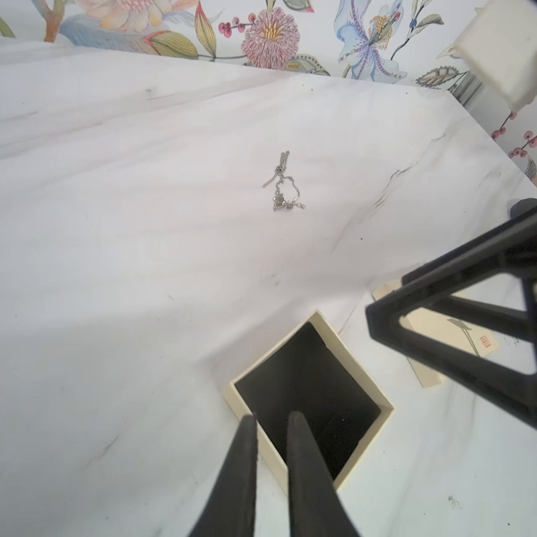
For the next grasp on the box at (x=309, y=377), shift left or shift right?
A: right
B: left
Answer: A: right
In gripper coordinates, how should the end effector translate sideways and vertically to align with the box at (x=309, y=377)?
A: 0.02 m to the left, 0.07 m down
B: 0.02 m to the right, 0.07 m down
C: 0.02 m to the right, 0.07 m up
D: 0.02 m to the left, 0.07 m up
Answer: B: 0.02 m to the right, 0.07 m down
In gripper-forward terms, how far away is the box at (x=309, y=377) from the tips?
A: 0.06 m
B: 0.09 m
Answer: B: 0.09 m
